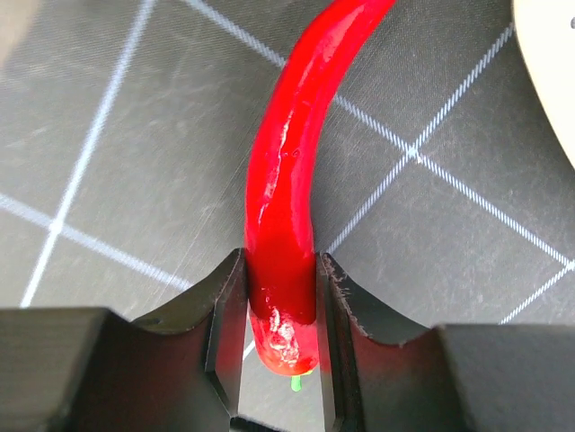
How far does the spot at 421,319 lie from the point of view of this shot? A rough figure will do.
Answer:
~18 cm
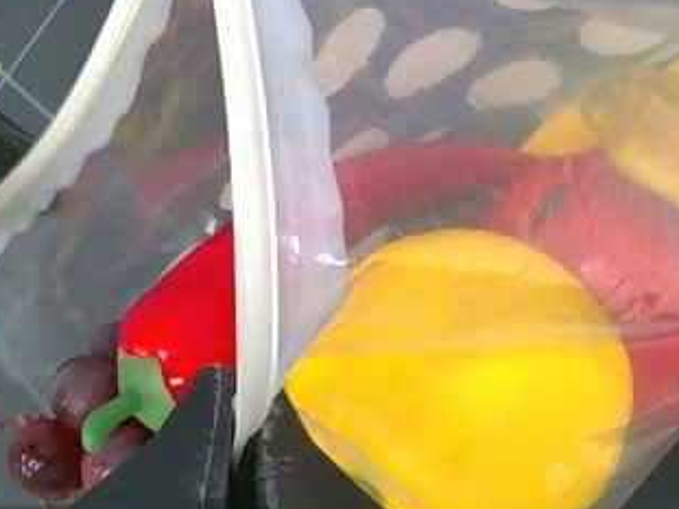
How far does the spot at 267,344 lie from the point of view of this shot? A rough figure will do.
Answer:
~12 cm
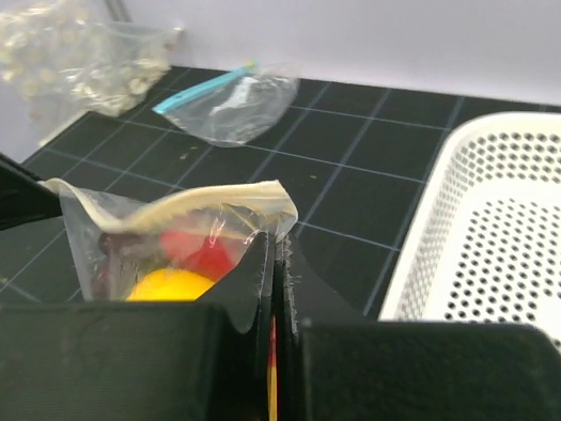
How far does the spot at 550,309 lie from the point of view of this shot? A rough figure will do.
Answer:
~36 cm
